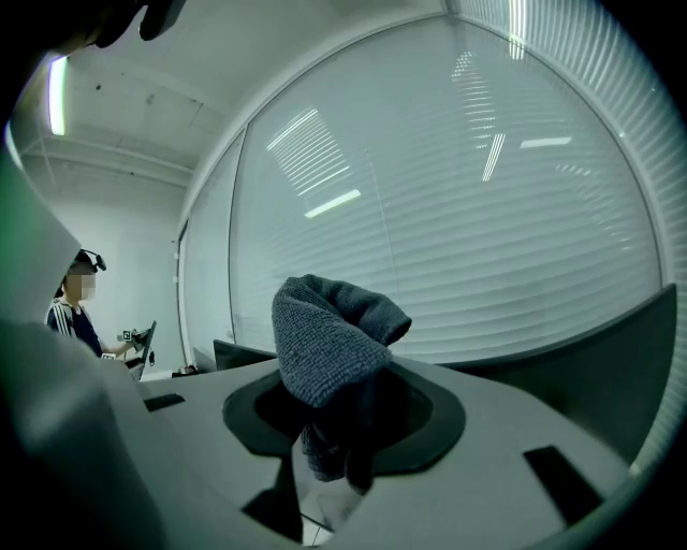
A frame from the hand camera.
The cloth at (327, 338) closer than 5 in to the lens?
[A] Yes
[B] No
[A]

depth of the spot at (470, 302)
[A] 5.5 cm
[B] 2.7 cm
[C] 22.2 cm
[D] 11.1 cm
[C]

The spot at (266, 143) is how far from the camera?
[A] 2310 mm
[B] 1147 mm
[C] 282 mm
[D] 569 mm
[D]

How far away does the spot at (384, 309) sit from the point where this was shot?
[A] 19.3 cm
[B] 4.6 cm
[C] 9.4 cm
[C]

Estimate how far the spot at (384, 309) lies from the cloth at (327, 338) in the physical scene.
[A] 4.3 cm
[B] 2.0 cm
[A]

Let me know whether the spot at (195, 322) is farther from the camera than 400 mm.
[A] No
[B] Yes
[B]

